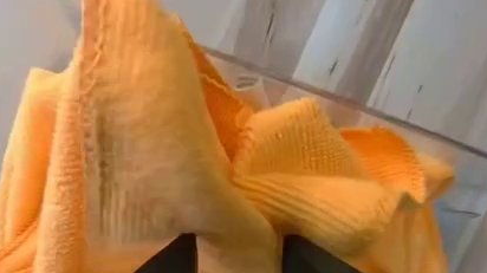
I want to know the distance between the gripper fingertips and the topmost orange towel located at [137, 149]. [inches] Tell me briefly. 1.7 in from the fingertips.
